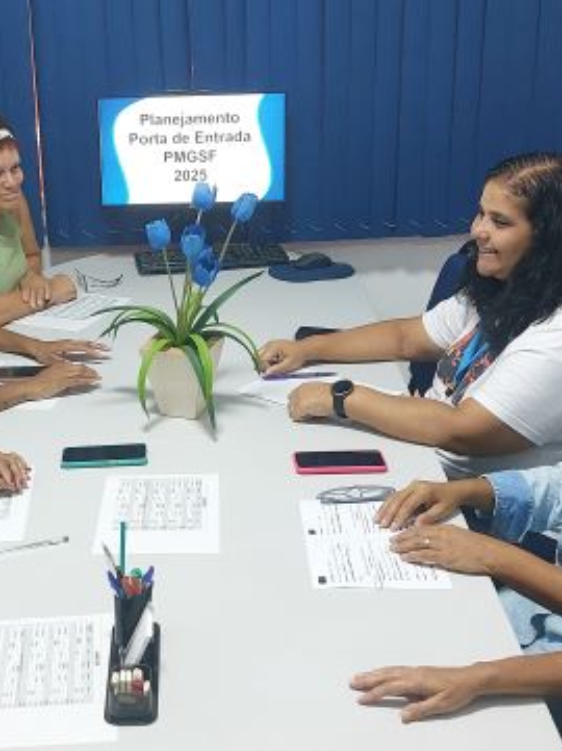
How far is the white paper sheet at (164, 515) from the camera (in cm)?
178.3
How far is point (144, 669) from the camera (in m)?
1.30
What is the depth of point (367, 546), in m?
1.63
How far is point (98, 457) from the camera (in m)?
1.99
